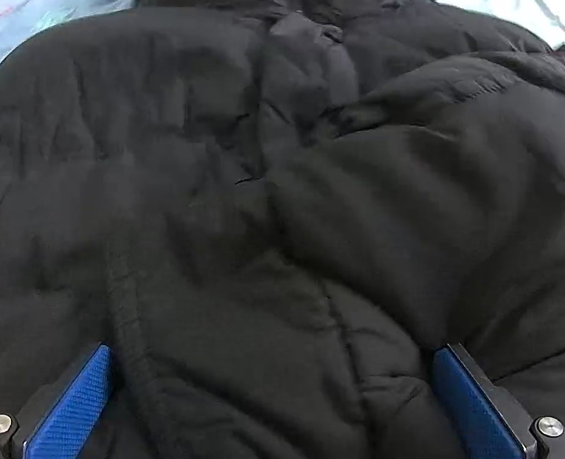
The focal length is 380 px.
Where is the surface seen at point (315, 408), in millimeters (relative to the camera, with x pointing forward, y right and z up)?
(82, 8, -43)

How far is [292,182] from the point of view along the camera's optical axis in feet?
0.356

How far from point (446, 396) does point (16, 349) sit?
13.5cm

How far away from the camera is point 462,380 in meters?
0.085

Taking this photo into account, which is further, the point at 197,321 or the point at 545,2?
the point at 545,2

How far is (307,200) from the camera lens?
0.104m

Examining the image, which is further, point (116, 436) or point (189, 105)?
point (189, 105)

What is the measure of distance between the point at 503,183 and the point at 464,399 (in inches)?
2.40

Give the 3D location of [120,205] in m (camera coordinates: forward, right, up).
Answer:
(0.144, -0.067, 0.010)

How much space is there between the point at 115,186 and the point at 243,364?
103mm

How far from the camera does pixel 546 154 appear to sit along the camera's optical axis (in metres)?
0.093

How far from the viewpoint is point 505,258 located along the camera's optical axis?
0.093 m

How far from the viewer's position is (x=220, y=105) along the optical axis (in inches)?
7.20

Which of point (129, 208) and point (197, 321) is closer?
point (197, 321)

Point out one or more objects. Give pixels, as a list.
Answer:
- large black puffer jacket (264, 162)

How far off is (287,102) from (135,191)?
0.285ft

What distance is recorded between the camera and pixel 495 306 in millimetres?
92

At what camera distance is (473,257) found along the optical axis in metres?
0.095
